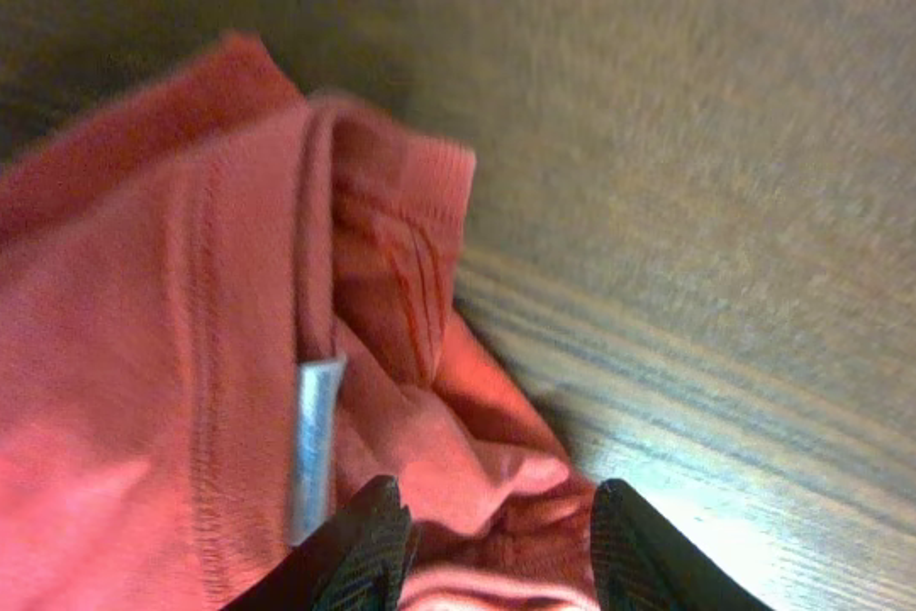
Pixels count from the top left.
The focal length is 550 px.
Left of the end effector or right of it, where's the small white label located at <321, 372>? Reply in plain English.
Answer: To line up with the small white label located at <321, 372>, the gripper must shift left.
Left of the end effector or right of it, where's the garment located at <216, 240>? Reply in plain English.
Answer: To line up with the garment located at <216, 240>, the gripper must shift left.
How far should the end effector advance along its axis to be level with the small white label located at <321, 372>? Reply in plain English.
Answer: The approach-axis offset between the TCP and the small white label located at <321, 372> is 3.6 cm.
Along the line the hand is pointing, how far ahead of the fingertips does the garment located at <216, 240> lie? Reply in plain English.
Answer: Projected onto the approach axis, the distance from the fingertips to the garment located at <216, 240> comes to 4.3 cm.
